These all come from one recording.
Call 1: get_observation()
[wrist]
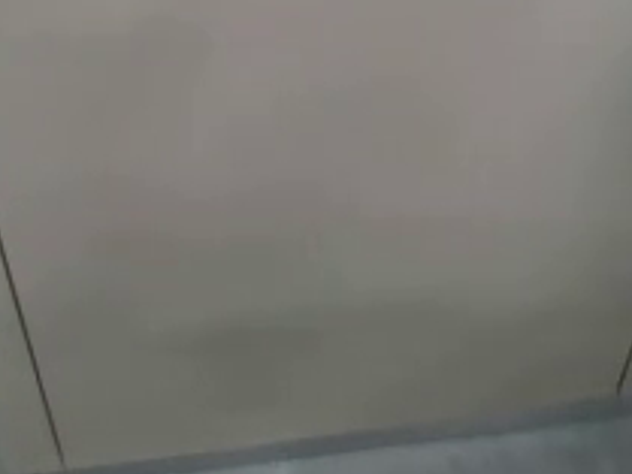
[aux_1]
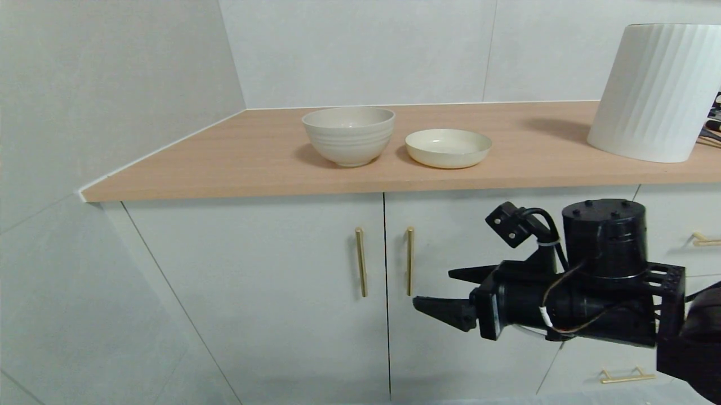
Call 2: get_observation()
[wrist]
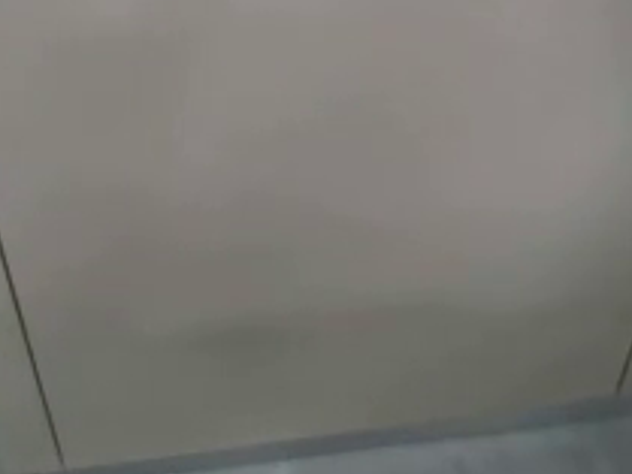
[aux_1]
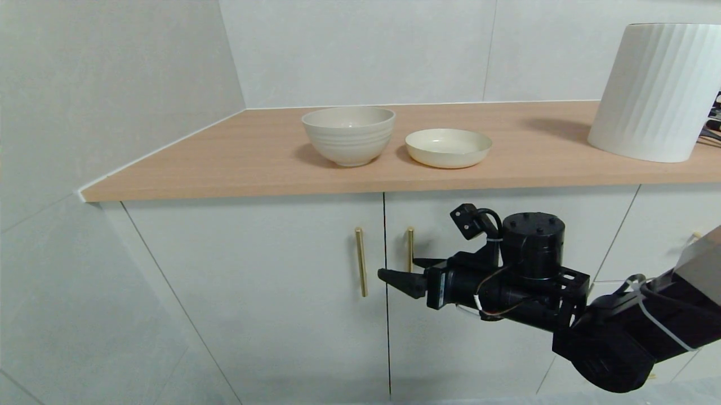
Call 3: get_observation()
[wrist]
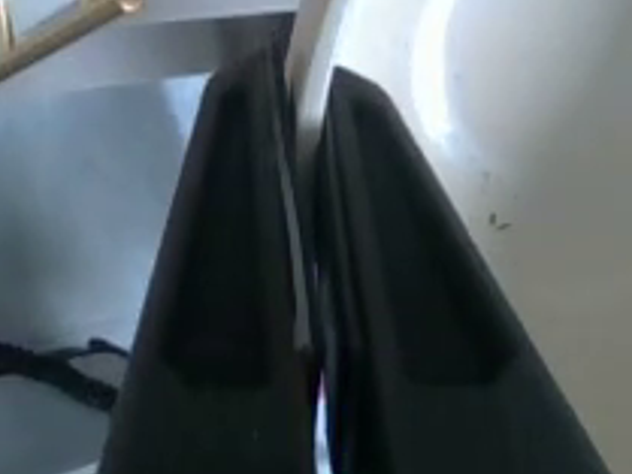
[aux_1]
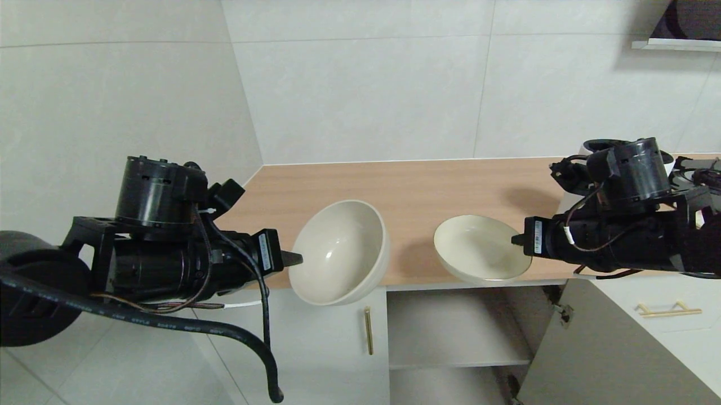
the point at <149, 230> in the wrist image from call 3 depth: 1006 mm
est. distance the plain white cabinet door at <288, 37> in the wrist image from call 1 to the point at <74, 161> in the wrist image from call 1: 129 mm
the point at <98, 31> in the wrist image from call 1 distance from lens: 443 mm
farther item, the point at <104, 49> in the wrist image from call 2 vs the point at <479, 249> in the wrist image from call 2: the point at <479, 249> in the wrist image from call 2
